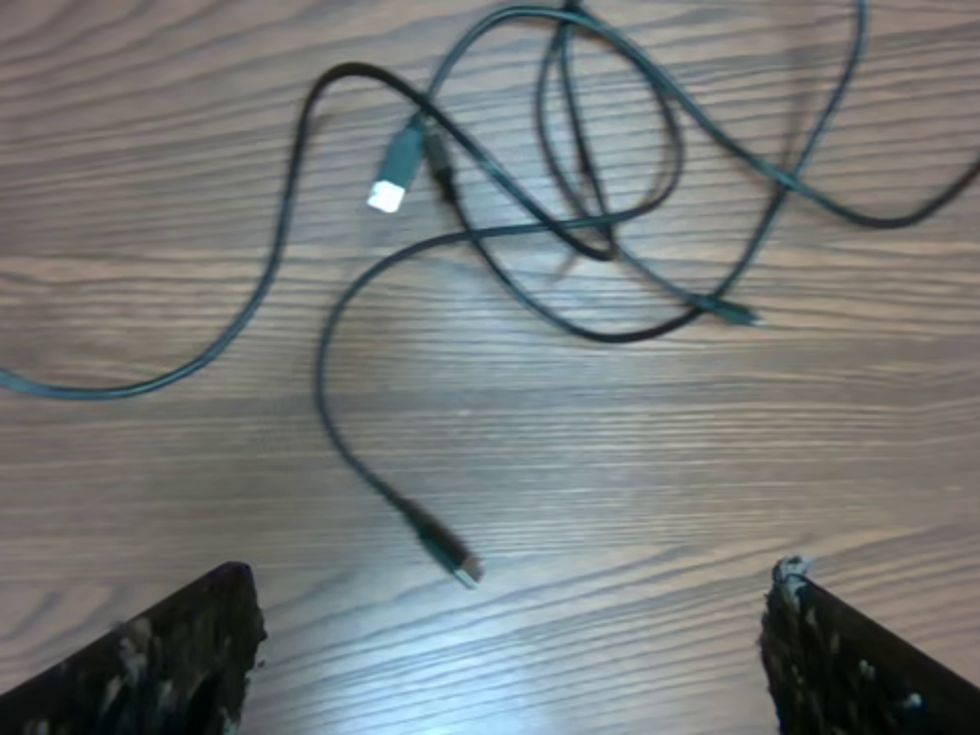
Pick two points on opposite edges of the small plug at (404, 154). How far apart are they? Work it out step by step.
Physical span ≈ 4.8 cm
Edges: (381, 209), (420, 116)
Span in the image = √((420 − 381)² + (209 − 116)²) = 101 px
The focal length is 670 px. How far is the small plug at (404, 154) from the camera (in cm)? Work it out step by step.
Distance from the camera = focal length × physical span / span in the image = 670 × 4.8 / 101 = 31.8 cm
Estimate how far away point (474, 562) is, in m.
0.346
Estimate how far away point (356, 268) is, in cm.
32.7
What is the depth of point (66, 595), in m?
0.324
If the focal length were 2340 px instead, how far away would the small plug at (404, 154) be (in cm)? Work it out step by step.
Distance from the camera = focal length × physical span / span in the image = 2340 × 4.8 / 101 = 111.2 cm
